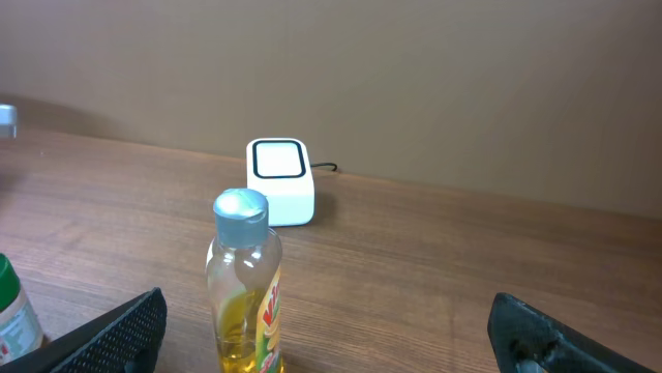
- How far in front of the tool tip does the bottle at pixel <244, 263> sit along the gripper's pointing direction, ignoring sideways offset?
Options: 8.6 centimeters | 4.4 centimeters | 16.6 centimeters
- 8.6 centimeters
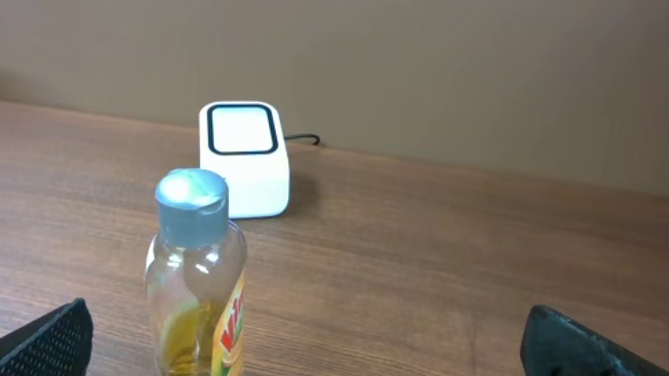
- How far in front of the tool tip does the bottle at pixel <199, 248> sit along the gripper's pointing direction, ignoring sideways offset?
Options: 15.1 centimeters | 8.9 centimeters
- 8.9 centimeters
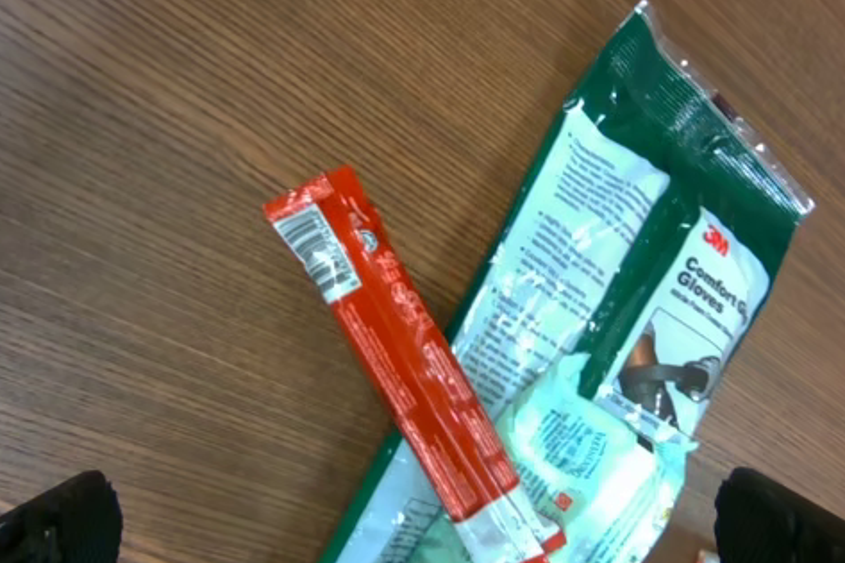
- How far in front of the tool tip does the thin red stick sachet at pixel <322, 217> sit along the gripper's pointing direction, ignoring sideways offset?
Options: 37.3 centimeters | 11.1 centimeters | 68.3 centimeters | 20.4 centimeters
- 11.1 centimeters
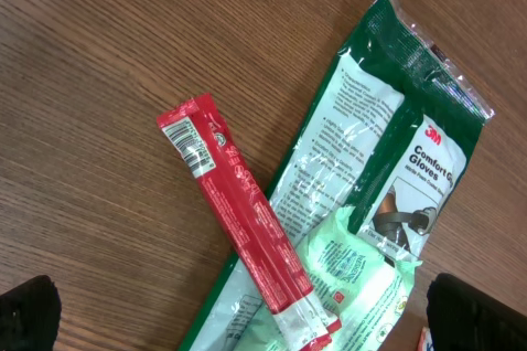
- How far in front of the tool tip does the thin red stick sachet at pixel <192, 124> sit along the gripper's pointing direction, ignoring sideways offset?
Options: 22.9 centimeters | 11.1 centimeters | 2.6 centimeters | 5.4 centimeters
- 11.1 centimeters
